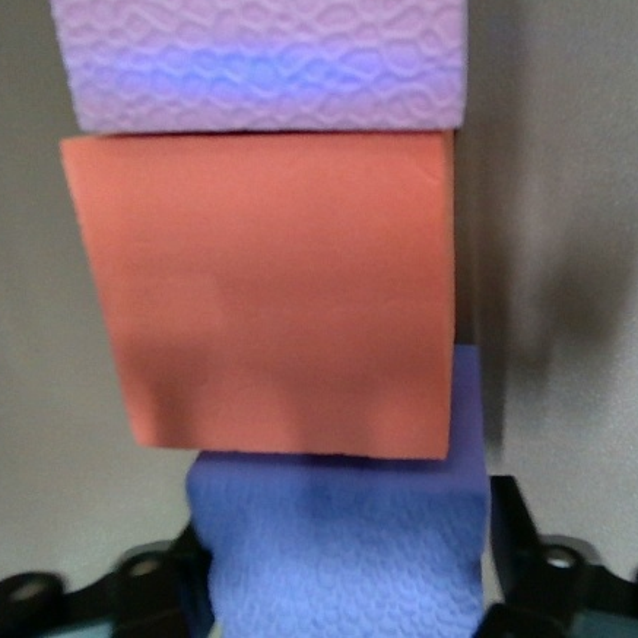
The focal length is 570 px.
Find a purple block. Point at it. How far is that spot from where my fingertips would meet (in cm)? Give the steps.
Where the fingertips would meet: at (367, 495), depth ≈ 16.4 cm
Purple block: at (189, 32), depth ≈ 8.1 cm
Forward = object depth − fingertip depth = 8.1 − 16.4 = -8.3 cm
Right of the fingertips ≈ -2.0 cm
Down from the fingertips ≈ -9.7 cm
Straight-line distance = √(forward² + right² + down²) = √((-8.3)² + (-2.0)² + (-9.7)²) = 12.9 cm
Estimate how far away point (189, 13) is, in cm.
8.0
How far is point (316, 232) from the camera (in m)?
0.09
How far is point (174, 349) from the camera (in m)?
0.10
